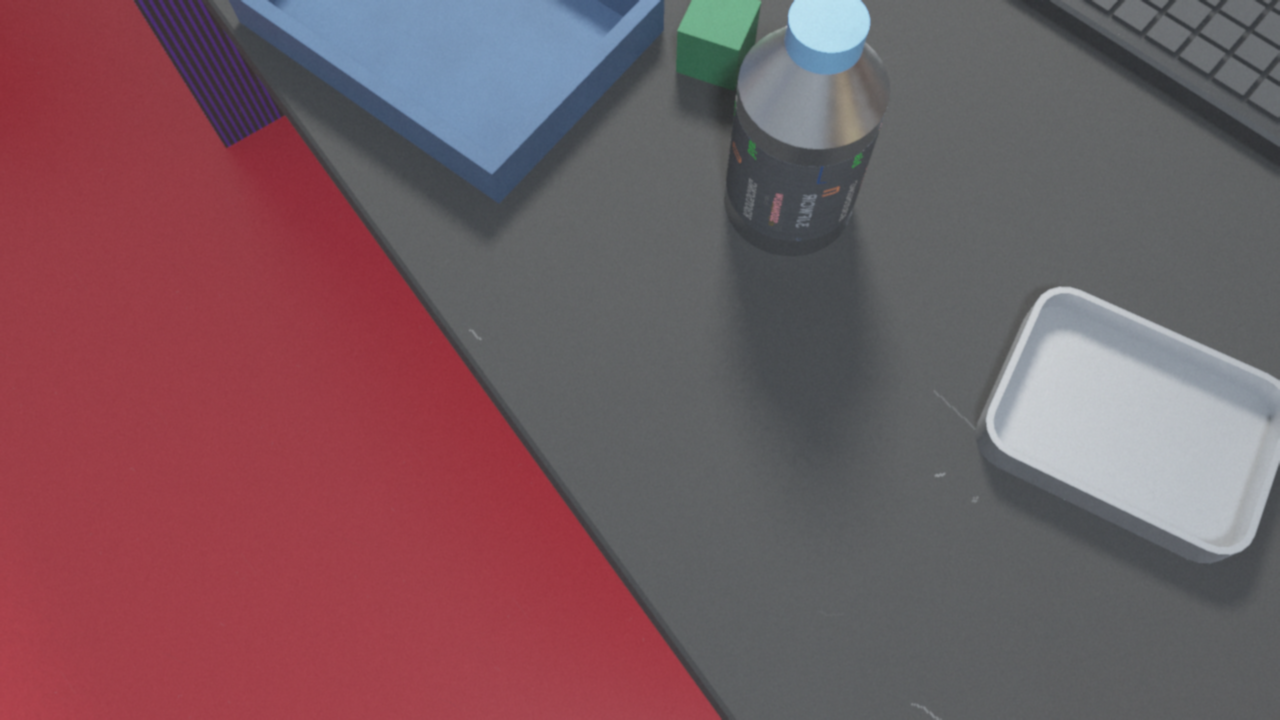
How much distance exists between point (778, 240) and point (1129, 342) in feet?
0.537

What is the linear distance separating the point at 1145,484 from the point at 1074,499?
0.033m

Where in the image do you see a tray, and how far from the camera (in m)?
(1135, 425), 0.479 m

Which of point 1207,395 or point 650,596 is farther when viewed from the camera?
point 1207,395

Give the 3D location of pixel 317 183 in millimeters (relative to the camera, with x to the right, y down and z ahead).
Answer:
(-460, -252, 1572)

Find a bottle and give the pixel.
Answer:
(804, 128)

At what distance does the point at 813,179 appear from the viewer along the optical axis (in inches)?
17.86

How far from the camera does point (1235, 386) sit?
0.486 meters

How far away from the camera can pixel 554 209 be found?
526 mm

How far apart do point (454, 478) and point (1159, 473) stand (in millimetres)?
1043

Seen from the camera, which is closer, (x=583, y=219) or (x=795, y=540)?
(x=795, y=540)

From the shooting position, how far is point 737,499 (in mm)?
470

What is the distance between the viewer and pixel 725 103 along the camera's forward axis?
1.801ft

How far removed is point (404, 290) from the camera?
1505 millimetres

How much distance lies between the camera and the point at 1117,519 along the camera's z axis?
18.13 inches

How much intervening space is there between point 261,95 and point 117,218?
0.874 feet

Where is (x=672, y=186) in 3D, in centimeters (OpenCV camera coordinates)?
(1.6, -8.4, 53.1)

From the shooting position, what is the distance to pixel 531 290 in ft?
1.671

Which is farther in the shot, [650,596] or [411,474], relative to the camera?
[411,474]
